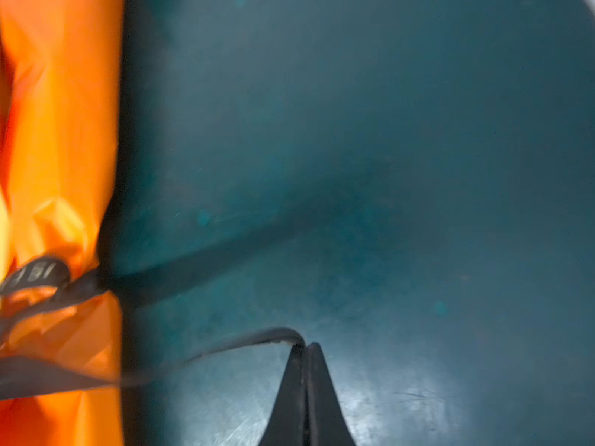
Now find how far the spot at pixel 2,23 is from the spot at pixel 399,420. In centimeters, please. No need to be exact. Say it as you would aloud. forty-four centimetres
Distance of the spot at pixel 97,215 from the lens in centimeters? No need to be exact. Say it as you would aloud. twenty-one centimetres
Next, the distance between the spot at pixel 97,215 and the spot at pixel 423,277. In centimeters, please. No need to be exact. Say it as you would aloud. twenty-seven centimetres
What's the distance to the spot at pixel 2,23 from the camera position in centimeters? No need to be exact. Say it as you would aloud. twenty-one centimetres
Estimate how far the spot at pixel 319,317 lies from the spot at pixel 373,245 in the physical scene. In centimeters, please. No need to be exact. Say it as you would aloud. seven centimetres
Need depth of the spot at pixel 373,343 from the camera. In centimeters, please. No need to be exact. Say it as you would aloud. twenty centimetres
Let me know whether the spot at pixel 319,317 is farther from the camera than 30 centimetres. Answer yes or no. no
